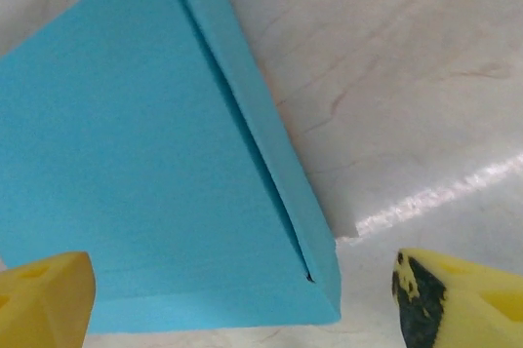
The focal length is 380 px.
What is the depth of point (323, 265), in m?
0.150
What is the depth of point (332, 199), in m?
0.164
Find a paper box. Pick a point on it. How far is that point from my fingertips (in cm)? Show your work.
Where the fingertips would meet: at (241, 270), depth ≈ 9.3 cm
Paper box: at (123, 183), depth ≈ 16.5 cm
Forward = object depth - fingertip depth = 16.5 - 9.3 = 7.2 cm
Right of the fingertips ≈ -5.0 cm
Down from the fingertips ≈ -1.0 cm
Total distance = √(forward² + right² + down²) = √(7.2² + (-5.0)² + (-1.0)²) = 8.8 cm
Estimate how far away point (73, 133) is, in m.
0.166
